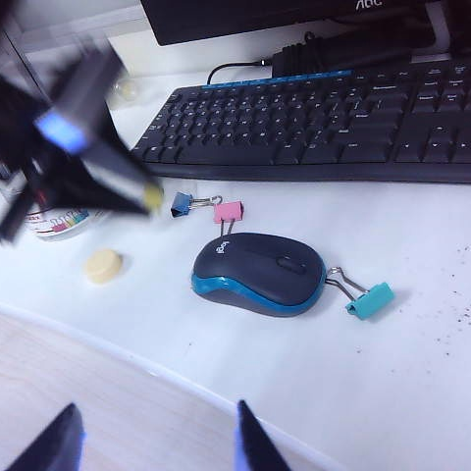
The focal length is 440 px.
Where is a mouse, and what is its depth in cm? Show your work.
Position in the image: (263, 274)
Endpoints: (196, 258), (322, 286)
Size in pixels = √((322 − 196)² + (286 − 258)²) = 129 px
Physical size ≈ 9.0 cm
Distance = focal length × physical size / size in pixels = 440 × 9.0 / 129 = 30.7 cm
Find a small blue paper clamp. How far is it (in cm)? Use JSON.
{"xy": [375, 298], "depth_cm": 27.3}
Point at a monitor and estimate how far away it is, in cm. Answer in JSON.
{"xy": [179, 22], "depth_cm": 53.3}
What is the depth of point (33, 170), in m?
0.307
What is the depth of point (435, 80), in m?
0.383
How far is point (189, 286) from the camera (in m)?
0.356
